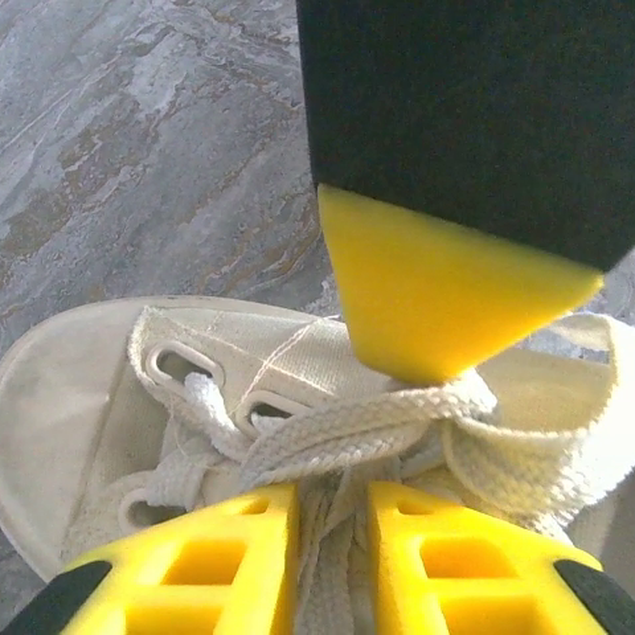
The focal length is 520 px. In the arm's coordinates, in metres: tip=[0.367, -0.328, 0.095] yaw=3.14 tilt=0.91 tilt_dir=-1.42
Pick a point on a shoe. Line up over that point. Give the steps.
Shoe: pixel (54, 410)
Spot straight below the gripper: (332, 513)
Offset right in the image: about -0.080 m
Offset up in the image: about 0.029 m
Image right, in the arm's axes = (cos(yaw), sin(yaw)) = (cos(3.14), sin(3.14)) = (-1.000, 0.002)
Image up, in the arm's axes = (-sin(yaw), cos(yaw)) = (-0.002, -1.000)
Move = offset right * image right + offset up * image up = -0.080 * (-1.000, 0.002) + 0.029 * (-0.002, -1.000) = (0.080, -0.029) m
Target = tip + move = (0.367, -0.328) + (0.080, -0.029) = (0.447, -0.357) m
Length of the move = sqrt(0.080^2 + (-0.029)^2) = 0.085 m
Lined up to begin with (within 0.02 m)? 0.085 >= 0.02, so no
